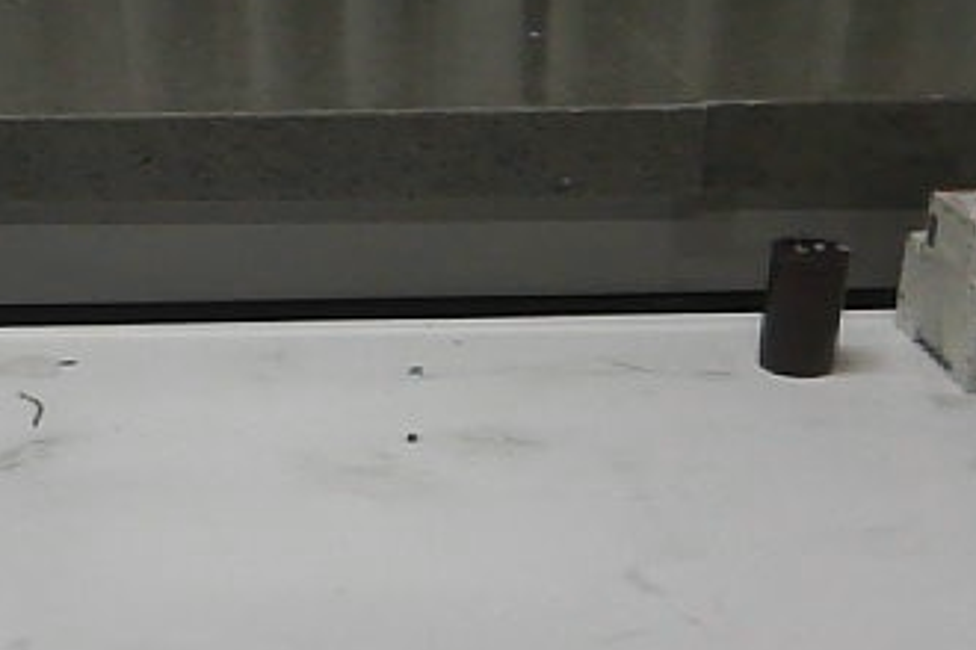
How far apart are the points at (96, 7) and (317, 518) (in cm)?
93.7
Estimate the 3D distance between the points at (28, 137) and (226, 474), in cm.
18.8
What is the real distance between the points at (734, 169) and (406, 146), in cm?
14.2
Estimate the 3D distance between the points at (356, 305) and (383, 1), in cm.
64.2
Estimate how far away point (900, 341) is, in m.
0.624
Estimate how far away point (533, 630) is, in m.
0.429
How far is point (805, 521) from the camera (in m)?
0.488
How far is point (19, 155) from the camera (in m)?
0.619
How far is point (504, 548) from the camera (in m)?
0.475
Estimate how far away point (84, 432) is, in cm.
56.0
